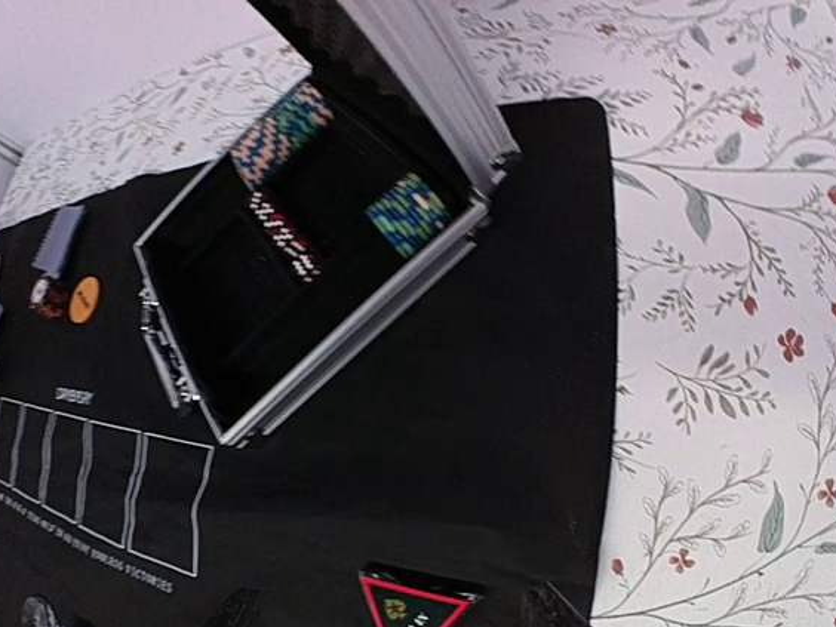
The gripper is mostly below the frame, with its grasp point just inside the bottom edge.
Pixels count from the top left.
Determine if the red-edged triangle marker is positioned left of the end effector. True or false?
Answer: False.
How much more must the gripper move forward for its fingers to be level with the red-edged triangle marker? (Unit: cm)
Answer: 9.4 centimetres.
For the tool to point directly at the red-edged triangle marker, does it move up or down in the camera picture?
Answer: Down.
